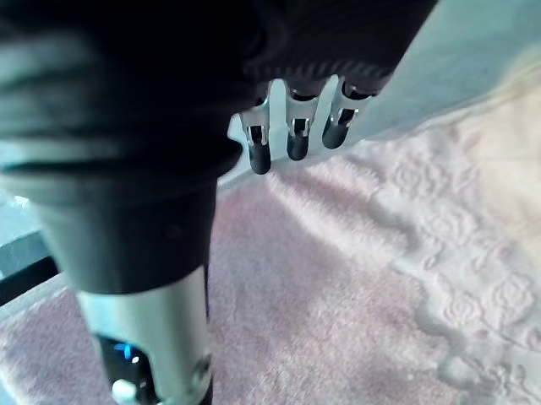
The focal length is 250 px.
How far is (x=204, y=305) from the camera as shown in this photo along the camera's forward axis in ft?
0.24

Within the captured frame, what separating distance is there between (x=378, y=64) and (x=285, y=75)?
31 millimetres

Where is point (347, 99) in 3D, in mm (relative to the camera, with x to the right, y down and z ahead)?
(41, -55, 126)

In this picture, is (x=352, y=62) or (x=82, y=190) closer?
(x=82, y=190)

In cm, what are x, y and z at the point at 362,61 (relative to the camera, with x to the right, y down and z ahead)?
(2.9, -4.4, 7.4)

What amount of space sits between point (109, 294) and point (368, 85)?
10.5 centimetres

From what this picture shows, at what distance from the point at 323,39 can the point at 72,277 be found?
3.08 inches

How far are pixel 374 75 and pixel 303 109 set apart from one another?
0.235ft

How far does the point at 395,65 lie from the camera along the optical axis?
3.02 inches

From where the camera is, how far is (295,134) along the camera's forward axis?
0.555 ft

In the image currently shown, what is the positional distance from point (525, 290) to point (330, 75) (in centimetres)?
25.4

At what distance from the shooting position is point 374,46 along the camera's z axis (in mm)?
68

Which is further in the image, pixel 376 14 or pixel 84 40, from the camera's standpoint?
pixel 376 14

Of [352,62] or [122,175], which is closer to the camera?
[122,175]

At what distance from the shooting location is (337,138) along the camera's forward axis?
0.16m

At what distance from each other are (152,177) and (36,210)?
0.02 metres

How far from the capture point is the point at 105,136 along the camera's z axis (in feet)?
0.14

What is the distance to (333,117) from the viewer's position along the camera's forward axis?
148 millimetres

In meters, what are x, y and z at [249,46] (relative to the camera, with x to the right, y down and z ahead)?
(-0.003, -0.034, 0.053)

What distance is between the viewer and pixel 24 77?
0.124 ft

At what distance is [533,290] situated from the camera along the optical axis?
204mm
